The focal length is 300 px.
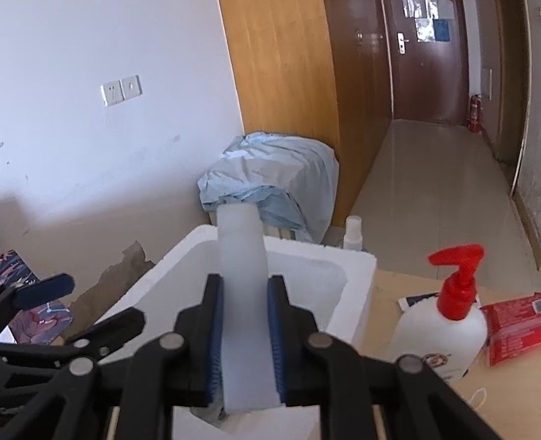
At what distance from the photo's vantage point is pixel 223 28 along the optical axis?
4.632 ft

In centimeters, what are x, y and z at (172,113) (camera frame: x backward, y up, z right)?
(-124.4, 48.0, -43.5)

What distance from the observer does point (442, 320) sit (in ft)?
0.59

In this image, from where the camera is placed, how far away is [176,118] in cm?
127.3

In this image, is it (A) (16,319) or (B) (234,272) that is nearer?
(B) (234,272)

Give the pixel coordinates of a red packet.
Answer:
(521, 326)

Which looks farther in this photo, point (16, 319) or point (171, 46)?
point (171, 46)

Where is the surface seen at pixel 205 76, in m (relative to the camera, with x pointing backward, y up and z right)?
(-1.378, 0.728, -0.319)

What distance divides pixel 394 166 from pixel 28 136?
250.7cm

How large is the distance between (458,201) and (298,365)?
7.224ft

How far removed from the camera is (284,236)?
4.529 ft

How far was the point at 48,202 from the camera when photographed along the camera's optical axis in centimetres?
81.6

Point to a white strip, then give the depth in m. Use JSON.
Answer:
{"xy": [244, 304], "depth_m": 0.116}

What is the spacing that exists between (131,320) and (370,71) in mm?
2488

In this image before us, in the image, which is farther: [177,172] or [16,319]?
[177,172]

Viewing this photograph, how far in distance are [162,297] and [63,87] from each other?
0.96 metres

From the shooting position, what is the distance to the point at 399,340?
212mm

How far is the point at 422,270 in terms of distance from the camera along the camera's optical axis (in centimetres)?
138.8

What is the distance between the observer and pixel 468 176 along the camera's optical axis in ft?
6.87

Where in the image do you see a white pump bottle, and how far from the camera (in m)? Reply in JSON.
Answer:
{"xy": [448, 324], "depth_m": 0.178}
